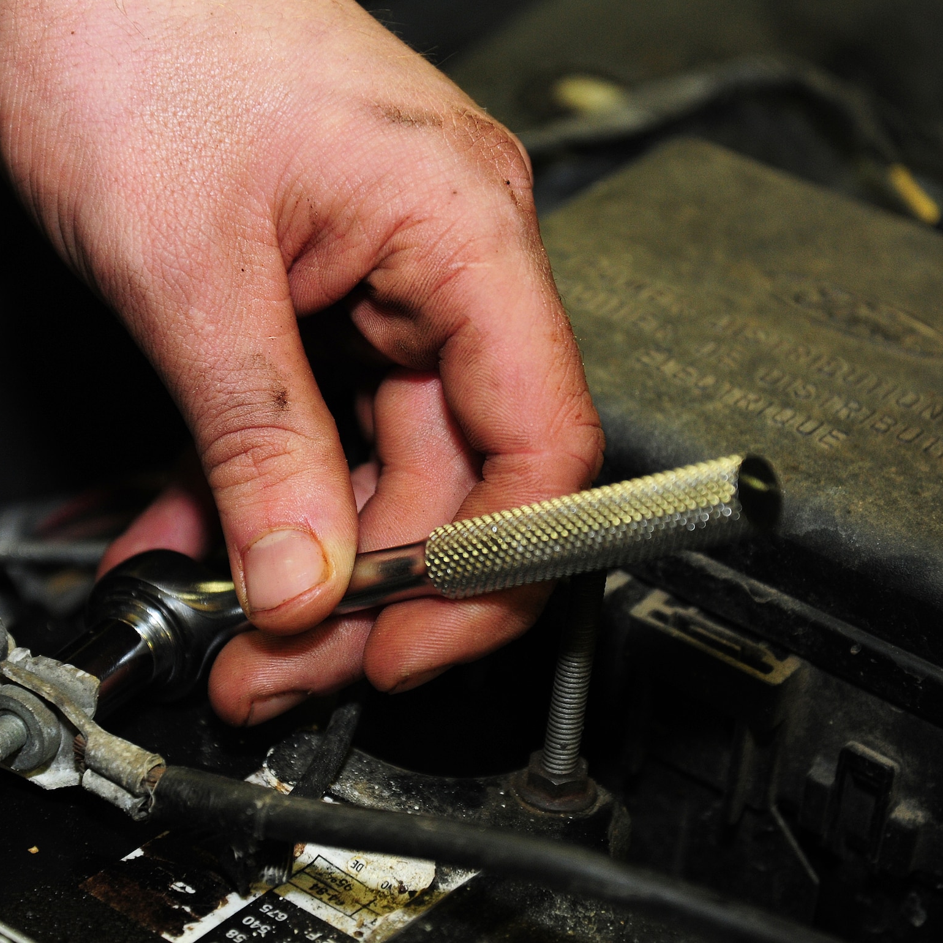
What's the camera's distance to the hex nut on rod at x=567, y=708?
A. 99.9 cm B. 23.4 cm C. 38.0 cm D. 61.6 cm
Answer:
C
